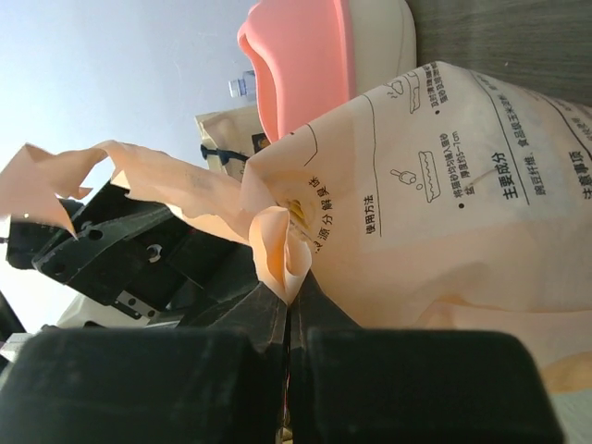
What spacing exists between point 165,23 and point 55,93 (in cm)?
30.8

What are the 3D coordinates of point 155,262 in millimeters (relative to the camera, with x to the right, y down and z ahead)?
(-115, 33, 293)

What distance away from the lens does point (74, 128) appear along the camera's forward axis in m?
0.881

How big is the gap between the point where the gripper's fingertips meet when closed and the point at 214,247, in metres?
0.180

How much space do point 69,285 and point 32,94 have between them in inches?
32.47

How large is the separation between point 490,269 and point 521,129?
60 mm

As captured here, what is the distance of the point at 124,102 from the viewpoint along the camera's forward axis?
87.8 centimetres

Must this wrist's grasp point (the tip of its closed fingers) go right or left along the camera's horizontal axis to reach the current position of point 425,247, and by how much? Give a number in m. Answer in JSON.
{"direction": "right", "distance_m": 0.054}

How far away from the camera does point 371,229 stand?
15.3 cm

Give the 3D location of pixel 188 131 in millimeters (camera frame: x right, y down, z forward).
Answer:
(-283, -233, 937)

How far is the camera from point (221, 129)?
2.446 ft

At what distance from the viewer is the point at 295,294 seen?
0.334 ft

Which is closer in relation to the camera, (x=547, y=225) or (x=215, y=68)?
(x=547, y=225)

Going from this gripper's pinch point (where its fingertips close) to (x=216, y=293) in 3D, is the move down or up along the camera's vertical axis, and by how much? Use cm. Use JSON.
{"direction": "down", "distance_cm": 4.1}

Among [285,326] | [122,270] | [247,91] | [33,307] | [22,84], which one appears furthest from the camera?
[33,307]

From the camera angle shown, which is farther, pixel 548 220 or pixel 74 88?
pixel 74 88

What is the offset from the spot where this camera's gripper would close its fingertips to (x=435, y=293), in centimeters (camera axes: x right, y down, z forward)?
(5.8, 1.1, -0.5)

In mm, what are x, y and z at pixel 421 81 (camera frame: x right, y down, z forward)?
(59, -66, 170)

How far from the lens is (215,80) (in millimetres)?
895

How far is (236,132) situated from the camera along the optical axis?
29.50 inches

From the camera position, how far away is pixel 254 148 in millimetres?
753

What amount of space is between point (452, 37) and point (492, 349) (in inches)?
12.74

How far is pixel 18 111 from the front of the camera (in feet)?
2.768

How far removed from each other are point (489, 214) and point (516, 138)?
0.115 ft

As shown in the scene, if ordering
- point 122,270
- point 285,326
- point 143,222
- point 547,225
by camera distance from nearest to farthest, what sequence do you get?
point 285,326
point 547,225
point 143,222
point 122,270

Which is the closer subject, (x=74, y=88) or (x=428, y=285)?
(x=428, y=285)

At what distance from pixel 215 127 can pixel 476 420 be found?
2.513ft
